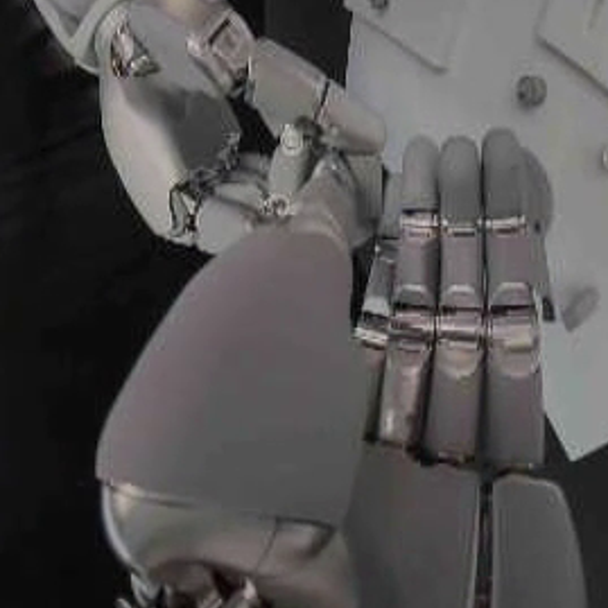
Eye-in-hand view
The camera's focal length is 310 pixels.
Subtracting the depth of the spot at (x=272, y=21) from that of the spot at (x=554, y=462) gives -12.7 inches.
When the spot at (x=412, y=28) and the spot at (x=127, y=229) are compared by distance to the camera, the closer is the spot at (x=412, y=28).
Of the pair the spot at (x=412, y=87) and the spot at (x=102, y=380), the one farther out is the spot at (x=102, y=380).
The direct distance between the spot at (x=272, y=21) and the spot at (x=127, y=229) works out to 27.2 inches.
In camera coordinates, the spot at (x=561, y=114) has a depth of 4.7 inches.
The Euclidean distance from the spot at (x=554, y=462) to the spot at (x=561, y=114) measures 8.1 inches.
